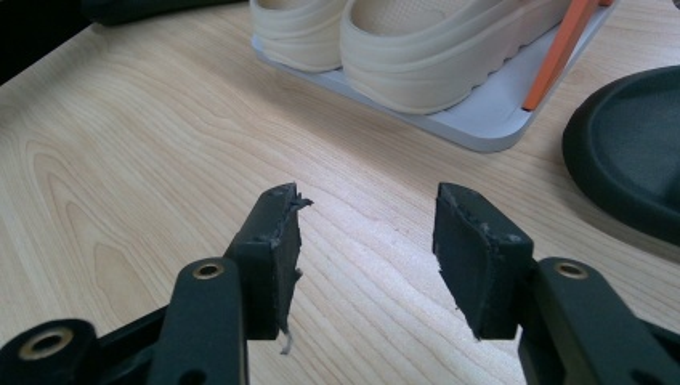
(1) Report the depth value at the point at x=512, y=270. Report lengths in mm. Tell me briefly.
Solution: The distance between the lens and the point at x=512, y=270 is 72 millimetres.
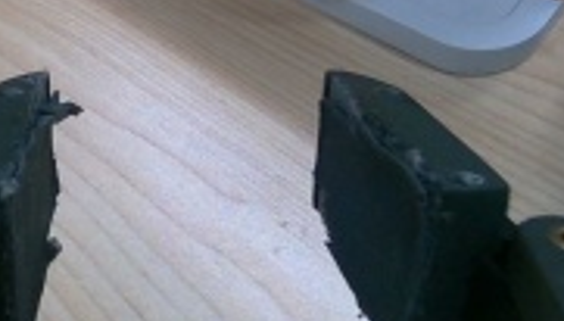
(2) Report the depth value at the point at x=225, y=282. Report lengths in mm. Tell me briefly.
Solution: The distance between the lens and the point at x=225, y=282 is 190 millimetres.
